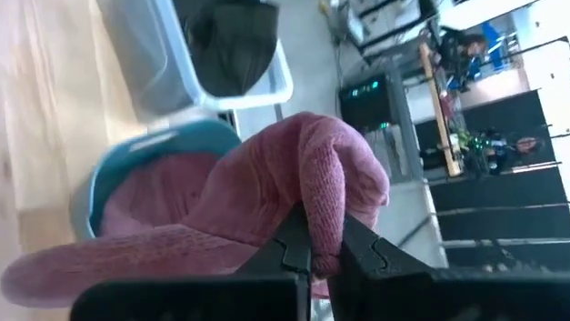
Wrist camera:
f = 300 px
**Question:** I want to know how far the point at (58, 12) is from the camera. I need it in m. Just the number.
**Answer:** 0.350

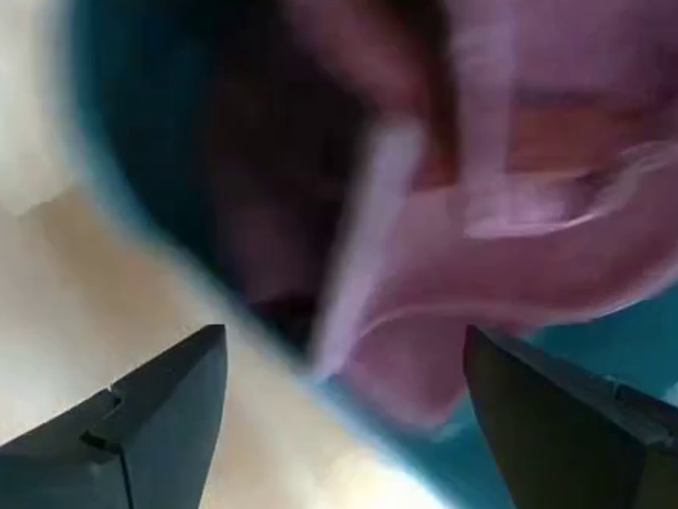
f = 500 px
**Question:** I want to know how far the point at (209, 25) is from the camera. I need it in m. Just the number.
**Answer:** 0.183

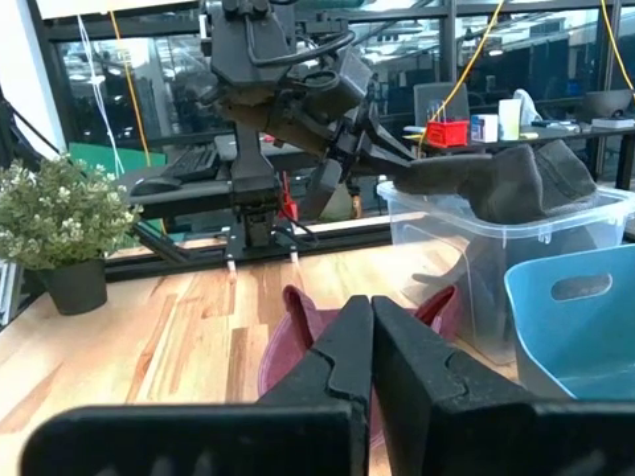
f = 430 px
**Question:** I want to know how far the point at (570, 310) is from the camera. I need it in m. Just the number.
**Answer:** 0.363

